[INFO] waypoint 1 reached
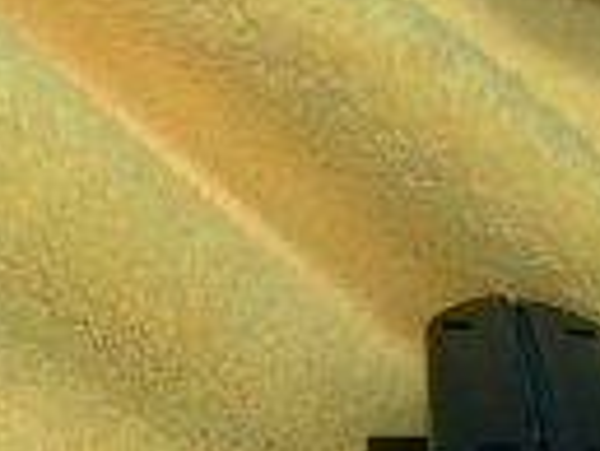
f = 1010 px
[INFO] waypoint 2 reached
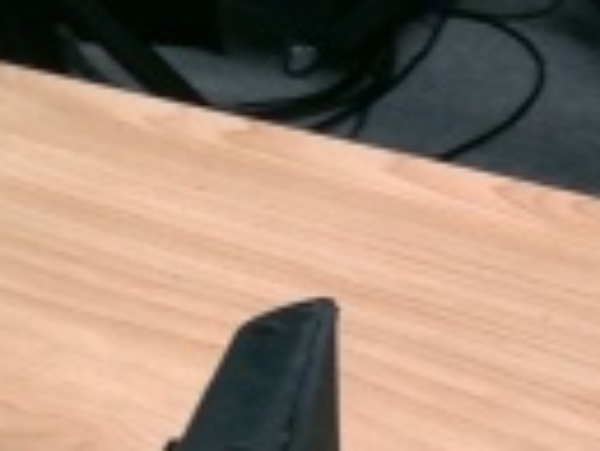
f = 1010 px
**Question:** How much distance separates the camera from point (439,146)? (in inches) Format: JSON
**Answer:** {"result_in": 60.5}

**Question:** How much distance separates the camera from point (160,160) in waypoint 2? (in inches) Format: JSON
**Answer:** {"result_in": 16.8}

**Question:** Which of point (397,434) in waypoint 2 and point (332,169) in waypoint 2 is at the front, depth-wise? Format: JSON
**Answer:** {"result": "point (397,434) in waypoint 2"}

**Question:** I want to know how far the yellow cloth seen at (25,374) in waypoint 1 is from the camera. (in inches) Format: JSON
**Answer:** {"result_in": 3.9}

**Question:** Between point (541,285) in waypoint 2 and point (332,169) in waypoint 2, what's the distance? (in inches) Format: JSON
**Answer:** {"result_in": 4.2}

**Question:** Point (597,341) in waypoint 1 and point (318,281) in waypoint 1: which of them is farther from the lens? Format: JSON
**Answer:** {"result": "point (318,281) in waypoint 1"}

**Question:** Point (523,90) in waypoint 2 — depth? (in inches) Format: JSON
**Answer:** {"result_in": 64.2}

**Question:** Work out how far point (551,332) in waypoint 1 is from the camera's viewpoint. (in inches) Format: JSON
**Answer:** {"result_in": 3.5}

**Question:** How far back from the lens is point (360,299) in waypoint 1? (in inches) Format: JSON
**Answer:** {"result_in": 4.6}

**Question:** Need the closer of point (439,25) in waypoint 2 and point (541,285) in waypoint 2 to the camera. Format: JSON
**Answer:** {"result": "point (541,285) in waypoint 2"}

